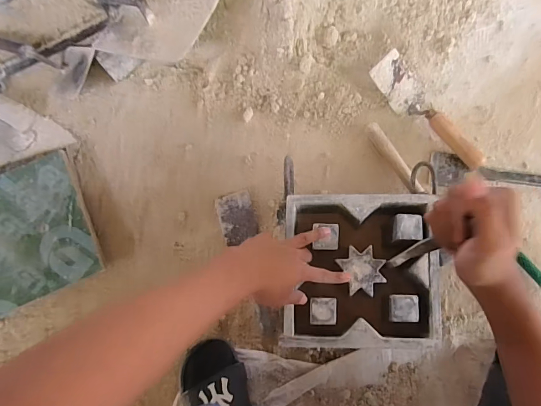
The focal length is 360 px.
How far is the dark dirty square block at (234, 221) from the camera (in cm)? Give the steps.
Opposite edges: (228, 194), (241, 243)
Physical span: about 9.6 cm
Span in the image = sqrt((241 - 228)^2 + (243 - 194)^2) = 51 px
Distance = focal length * physical span / span in the image = 360 * 9.6 / 51 = 67.8 cm
